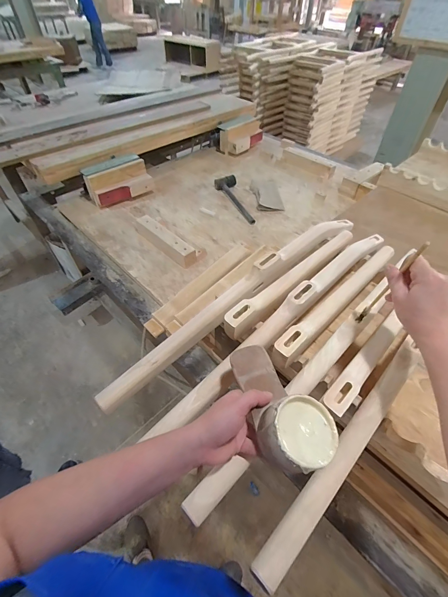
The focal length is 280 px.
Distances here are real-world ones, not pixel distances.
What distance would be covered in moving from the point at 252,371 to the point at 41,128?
5.111 ft

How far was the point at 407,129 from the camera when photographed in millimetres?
1722

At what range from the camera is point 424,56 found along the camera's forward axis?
4.801 ft

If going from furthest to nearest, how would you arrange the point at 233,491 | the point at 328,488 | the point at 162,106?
the point at 162,106 → the point at 233,491 → the point at 328,488

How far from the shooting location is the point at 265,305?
52.4cm

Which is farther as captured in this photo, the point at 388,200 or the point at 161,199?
the point at 161,199

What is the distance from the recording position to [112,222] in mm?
1098

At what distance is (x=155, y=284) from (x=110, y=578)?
0.74 metres

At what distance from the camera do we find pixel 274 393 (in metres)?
0.38

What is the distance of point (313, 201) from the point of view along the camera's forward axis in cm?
123.3

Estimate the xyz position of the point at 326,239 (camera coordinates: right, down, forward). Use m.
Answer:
(0.254, -0.147, 0.706)

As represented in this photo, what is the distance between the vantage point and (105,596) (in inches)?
8.27

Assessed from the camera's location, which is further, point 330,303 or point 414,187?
point 414,187

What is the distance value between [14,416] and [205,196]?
1.38m

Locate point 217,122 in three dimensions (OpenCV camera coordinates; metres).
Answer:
(-0.035, -0.934, 1.502)

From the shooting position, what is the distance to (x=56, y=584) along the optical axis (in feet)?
0.66

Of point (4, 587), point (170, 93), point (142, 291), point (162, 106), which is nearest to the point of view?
point (4, 587)

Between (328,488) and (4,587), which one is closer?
(4,587)

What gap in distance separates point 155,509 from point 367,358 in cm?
113.4

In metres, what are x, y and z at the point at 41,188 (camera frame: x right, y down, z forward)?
(-0.833, -0.504, 1.299)

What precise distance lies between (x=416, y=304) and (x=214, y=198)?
1.03 metres

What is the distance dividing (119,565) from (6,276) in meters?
2.21

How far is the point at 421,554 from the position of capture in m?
0.50
